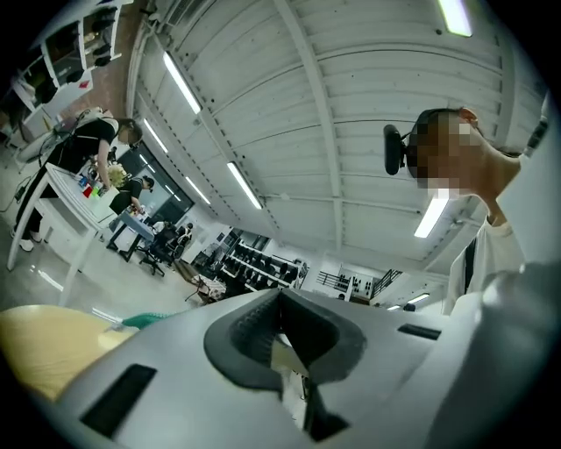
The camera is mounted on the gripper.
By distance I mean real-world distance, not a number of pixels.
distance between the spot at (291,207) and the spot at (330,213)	35.9in.
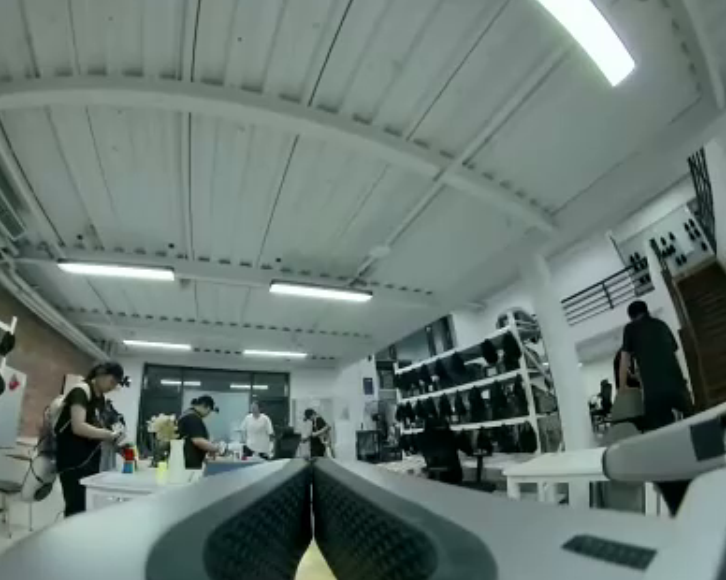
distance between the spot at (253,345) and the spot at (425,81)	177.0in.
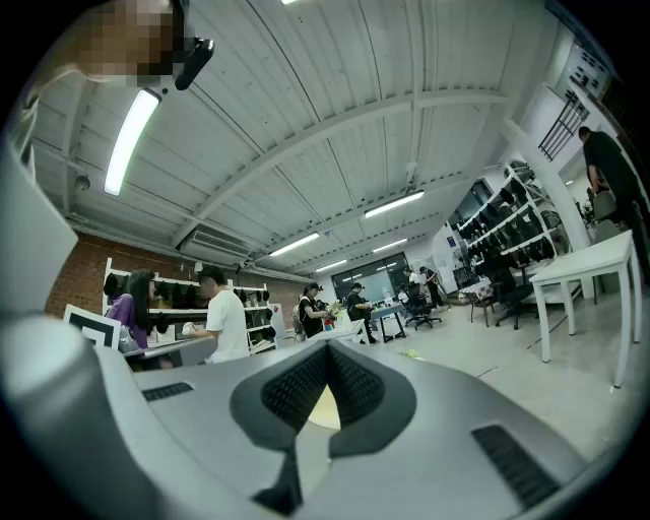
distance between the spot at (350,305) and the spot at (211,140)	138.7in.
